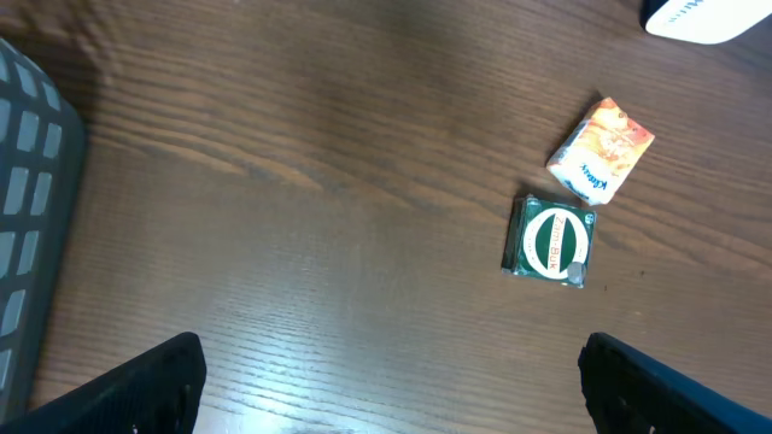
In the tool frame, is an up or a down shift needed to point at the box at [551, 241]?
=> Down.
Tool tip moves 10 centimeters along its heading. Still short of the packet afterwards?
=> Yes.
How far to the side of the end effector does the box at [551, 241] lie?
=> 12.9 centimeters right.
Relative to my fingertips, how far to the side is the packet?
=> 17.3 centimeters right.
